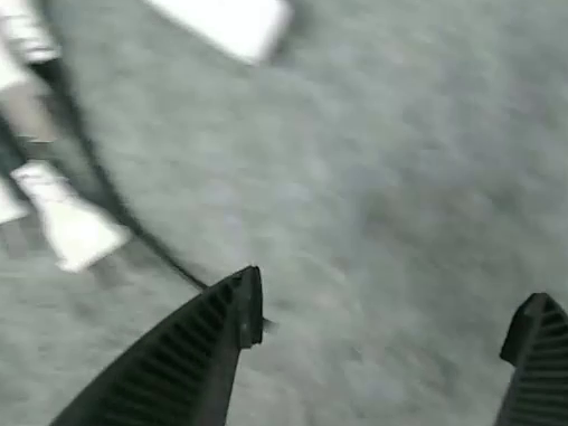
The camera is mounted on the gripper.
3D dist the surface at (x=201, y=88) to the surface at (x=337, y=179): 6 centimetres
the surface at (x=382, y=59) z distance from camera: 19 centimetres
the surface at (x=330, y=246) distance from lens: 21 centimetres
